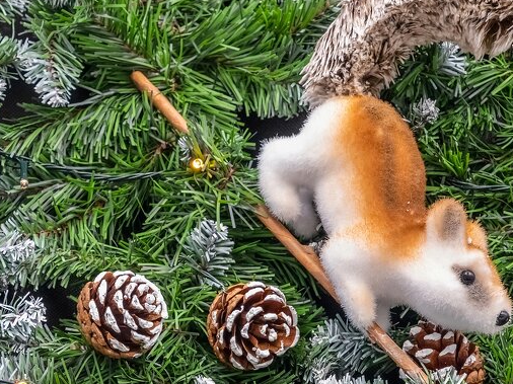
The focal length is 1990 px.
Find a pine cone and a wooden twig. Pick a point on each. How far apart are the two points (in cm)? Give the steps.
Pine cone: at (250, 326), depth ≈ 118.6 cm
Wooden twig: at (392, 348), depth ≈ 119.1 cm
Offset across the image ≈ 8.5 cm
Depth offset = 119.1 − 118.6 = 0.5 cm
Straight-line distance = √(offset across the image² + depth offset²) = √(8.5² + 0.5²) = 8.5 cm
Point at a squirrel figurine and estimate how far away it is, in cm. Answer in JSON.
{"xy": [383, 150], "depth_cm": 117.2}
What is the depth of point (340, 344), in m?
1.220
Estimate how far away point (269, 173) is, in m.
1.208
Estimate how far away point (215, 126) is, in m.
1.249
